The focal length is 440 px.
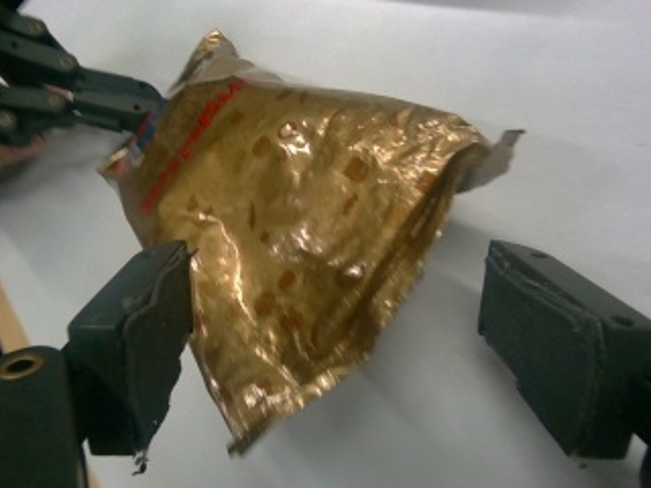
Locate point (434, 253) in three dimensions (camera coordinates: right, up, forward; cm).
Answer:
(3.3, -0.3, 13.5)

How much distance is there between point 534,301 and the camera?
7.9 cm

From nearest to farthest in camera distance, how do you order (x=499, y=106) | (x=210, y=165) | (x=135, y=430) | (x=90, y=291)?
(x=135, y=430) → (x=210, y=165) → (x=499, y=106) → (x=90, y=291)

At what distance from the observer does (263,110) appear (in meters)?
0.108

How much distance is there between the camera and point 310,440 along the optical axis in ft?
0.428

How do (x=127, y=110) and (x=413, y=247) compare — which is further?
(x=127, y=110)

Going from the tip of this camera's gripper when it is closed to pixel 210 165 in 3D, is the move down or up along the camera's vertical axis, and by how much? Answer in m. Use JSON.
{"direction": "up", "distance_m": 0.027}

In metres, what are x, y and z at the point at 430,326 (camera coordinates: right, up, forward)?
(0.030, -0.023, 0.128)

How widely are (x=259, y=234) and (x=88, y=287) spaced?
0.465 ft

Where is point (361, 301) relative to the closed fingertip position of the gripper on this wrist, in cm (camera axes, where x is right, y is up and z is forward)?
(0.5, -0.4, -3.2)

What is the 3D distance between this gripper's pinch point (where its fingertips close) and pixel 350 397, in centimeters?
4.2

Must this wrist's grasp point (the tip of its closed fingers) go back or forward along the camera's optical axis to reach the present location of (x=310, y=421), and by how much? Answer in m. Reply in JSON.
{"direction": "forward", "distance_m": 0.020}

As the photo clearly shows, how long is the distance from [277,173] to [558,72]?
0.101 m

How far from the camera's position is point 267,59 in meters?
0.204

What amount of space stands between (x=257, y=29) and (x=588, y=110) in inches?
6.11

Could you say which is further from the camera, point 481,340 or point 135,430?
point 481,340

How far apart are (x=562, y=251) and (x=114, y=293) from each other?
109 mm

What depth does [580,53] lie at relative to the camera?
13.9 cm

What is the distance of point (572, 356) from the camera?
7.0cm

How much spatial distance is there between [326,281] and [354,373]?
5.8 centimetres

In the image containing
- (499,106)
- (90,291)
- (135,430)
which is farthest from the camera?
(90,291)

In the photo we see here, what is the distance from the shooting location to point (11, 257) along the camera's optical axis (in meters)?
0.234

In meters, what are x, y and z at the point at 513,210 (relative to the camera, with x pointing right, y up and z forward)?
(0.054, 0.010, 0.130)

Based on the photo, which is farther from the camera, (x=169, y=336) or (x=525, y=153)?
(x=525, y=153)

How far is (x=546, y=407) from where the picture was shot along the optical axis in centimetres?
7.8

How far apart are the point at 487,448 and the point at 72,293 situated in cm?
18.5

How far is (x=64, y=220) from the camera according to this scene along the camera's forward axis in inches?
8.88
